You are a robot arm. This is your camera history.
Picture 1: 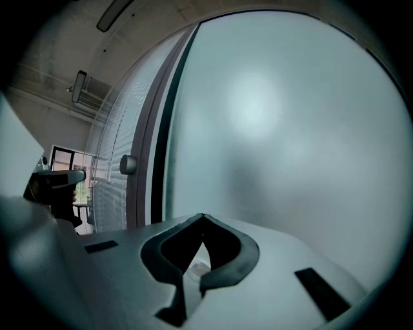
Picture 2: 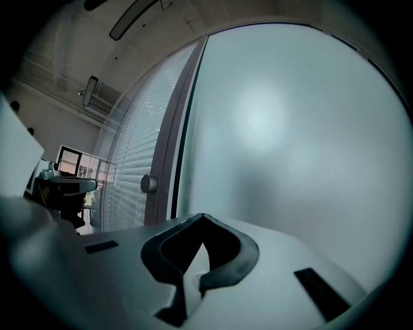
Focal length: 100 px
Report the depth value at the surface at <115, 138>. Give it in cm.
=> The surface at <115, 138> sits about 40.5cm away.
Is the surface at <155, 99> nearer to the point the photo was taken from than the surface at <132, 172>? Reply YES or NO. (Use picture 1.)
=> NO
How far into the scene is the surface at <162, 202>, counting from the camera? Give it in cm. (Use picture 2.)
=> Around 14.5cm.
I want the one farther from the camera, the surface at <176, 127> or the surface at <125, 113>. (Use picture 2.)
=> Looks like the surface at <125, 113>.
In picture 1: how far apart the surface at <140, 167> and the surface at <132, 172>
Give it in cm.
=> Around 1.8cm, point to point.
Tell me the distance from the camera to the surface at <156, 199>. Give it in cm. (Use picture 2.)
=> Approximately 15.0cm.
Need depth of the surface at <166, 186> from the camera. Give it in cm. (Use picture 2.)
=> 15.0cm or so.
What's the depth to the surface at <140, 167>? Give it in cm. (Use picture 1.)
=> Close to 13.4cm.
